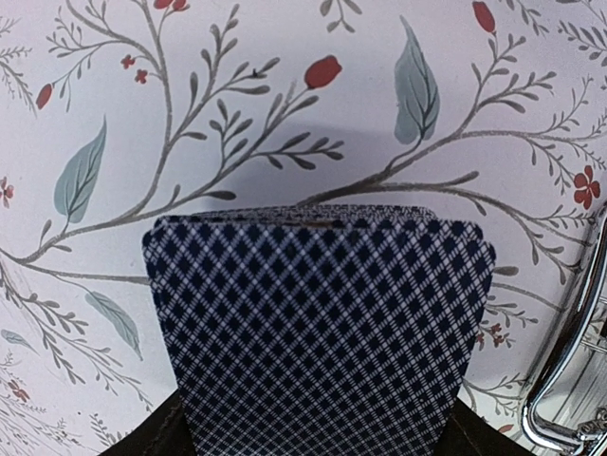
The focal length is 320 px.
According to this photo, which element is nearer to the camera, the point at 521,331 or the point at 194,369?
the point at 194,369

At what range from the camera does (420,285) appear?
0.054 m

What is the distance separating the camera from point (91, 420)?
101 millimetres

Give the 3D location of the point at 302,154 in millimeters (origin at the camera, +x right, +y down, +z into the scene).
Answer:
(-1, -17, 77)

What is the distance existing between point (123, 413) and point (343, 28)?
0.489 ft

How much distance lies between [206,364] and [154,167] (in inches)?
1.98

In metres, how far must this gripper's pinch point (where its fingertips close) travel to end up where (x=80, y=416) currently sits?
0.105

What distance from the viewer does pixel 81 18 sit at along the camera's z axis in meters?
0.066

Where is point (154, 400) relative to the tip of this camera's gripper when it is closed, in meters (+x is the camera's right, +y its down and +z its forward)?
(-0.055, 0.010, 0.002)

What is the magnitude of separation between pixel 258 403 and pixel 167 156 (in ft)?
0.209

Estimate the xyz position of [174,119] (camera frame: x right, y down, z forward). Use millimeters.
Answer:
(-33, -27, 74)

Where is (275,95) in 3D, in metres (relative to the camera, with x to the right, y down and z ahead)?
(-0.007, -0.031, 0.073)

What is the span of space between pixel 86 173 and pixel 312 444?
95 mm

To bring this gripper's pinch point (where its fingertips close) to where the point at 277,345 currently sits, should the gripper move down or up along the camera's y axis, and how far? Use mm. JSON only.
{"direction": "up", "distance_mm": 29}

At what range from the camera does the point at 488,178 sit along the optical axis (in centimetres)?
7.8

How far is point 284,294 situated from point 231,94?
0.049 meters

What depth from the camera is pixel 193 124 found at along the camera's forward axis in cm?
7.5

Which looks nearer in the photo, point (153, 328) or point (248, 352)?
point (248, 352)

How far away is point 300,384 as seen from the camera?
0.203ft

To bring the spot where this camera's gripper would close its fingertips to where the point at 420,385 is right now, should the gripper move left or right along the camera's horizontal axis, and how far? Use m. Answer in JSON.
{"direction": "right", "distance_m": 0.023}

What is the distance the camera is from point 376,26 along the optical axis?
6.9 cm

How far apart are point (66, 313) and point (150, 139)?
0.069 meters

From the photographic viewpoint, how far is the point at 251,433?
2.66 inches

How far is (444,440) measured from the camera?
66 millimetres
